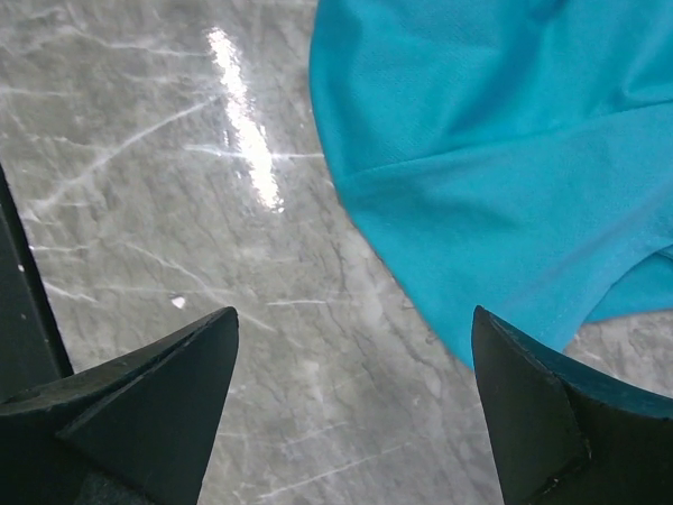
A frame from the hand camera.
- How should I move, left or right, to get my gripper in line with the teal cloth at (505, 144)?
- right
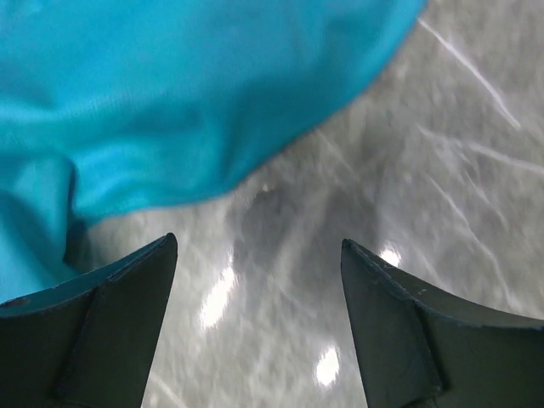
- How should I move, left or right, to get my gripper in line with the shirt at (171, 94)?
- left
